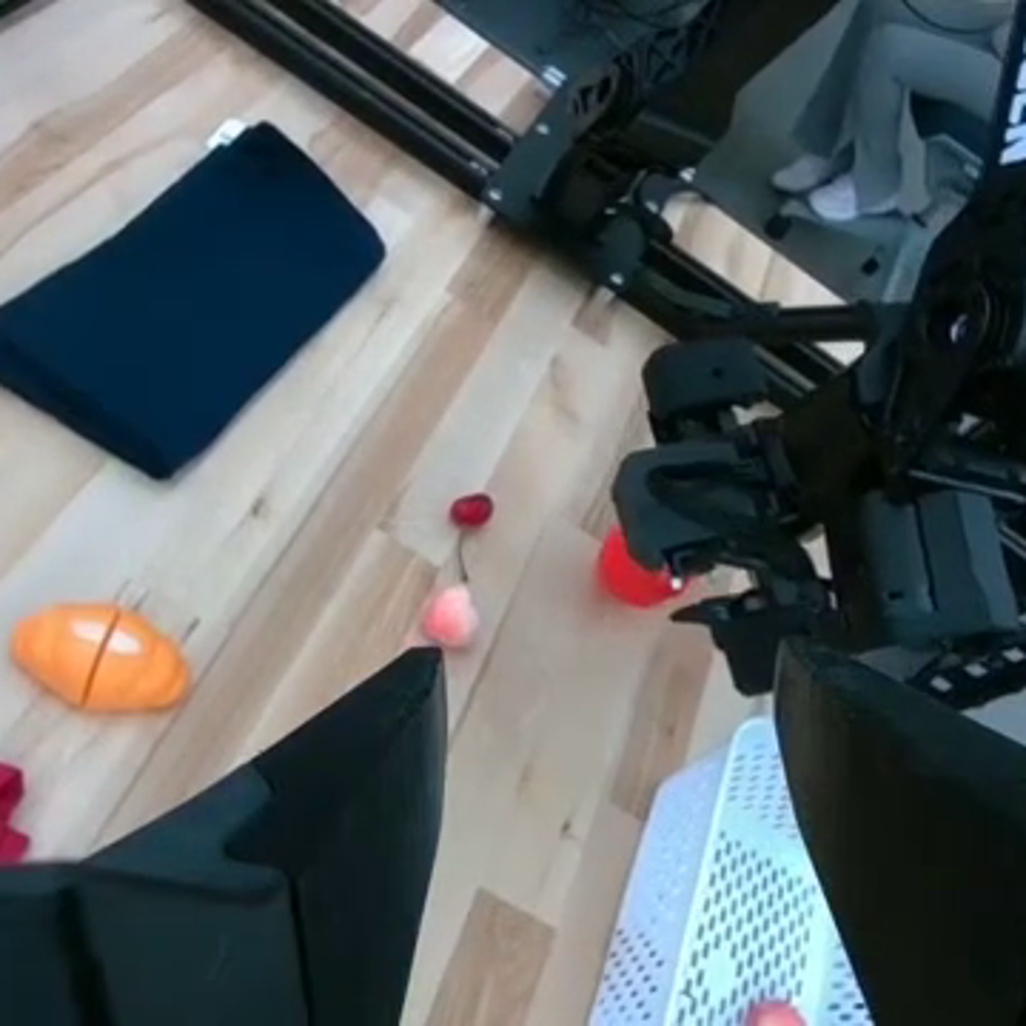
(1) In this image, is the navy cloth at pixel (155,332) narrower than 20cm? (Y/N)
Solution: Y.
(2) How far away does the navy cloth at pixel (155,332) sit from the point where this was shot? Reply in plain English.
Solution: About 49.8cm from the camera.
